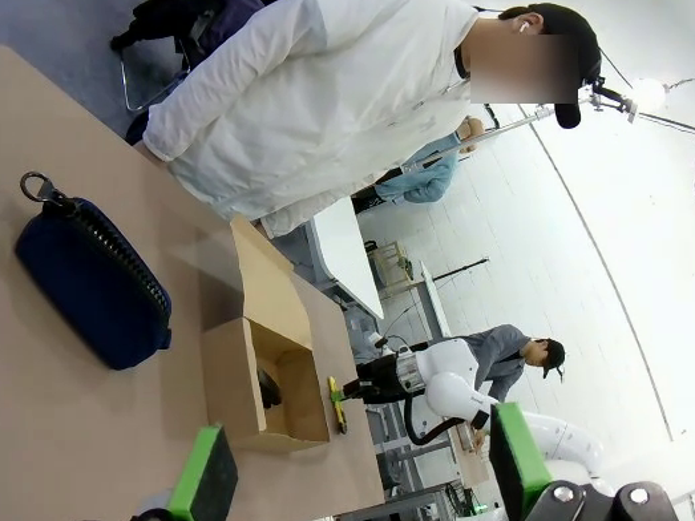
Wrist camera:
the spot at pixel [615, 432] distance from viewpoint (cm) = 351.5
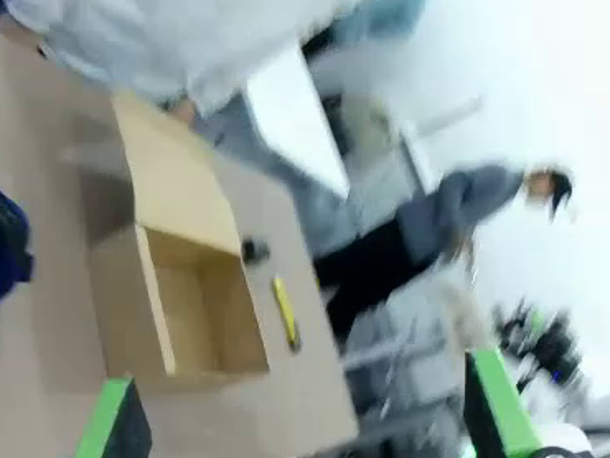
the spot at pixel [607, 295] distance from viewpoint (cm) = 378.6
